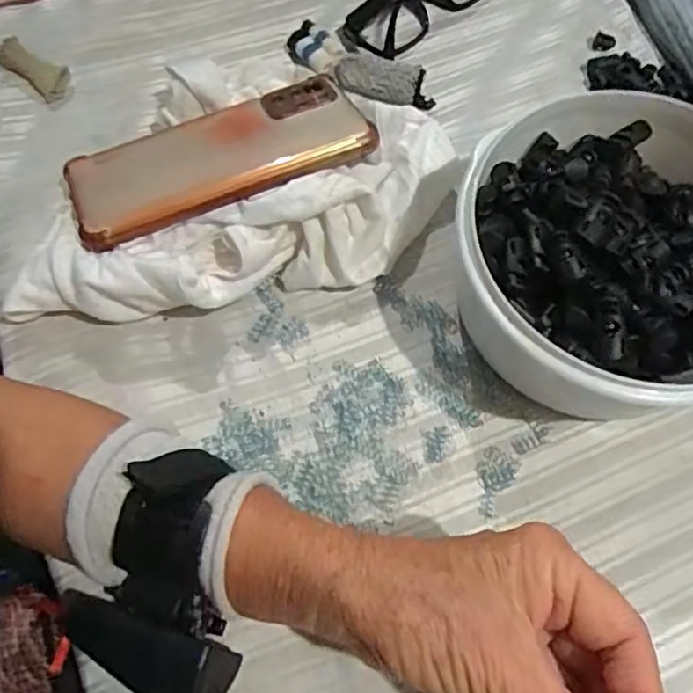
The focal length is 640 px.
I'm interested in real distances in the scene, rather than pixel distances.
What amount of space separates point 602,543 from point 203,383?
0.21 meters

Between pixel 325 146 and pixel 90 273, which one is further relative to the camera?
pixel 325 146

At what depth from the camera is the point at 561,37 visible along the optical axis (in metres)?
0.44

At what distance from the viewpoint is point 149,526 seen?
0.806 feet

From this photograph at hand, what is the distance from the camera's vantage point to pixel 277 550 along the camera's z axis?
0.23 meters

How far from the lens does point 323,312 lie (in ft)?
1.16

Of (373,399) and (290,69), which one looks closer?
(373,399)

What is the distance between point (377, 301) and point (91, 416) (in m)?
0.16

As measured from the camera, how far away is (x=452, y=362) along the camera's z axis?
0.34 metres

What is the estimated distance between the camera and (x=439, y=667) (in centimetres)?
20.9

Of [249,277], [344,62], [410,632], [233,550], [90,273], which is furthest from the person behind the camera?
[344,62]

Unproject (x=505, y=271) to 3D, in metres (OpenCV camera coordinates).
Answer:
(0.071, -0.034, 0.286)

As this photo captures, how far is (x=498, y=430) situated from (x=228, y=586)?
158 millimetres

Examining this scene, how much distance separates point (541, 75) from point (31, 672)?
465mm

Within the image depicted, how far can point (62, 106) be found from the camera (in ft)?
1.34

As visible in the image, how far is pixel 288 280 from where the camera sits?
0.35m

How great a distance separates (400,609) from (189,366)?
0.583ft

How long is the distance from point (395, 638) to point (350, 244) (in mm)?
205

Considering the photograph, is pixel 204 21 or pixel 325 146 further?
pixel 204 21

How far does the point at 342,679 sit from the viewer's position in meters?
0.28

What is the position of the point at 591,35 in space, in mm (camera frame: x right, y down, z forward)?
(167, -212, 436)

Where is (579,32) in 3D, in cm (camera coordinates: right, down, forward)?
(16.0, -21.5, 43.9)

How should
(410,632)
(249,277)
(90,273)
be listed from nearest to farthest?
(410,632) → (90,273) → (249,277)
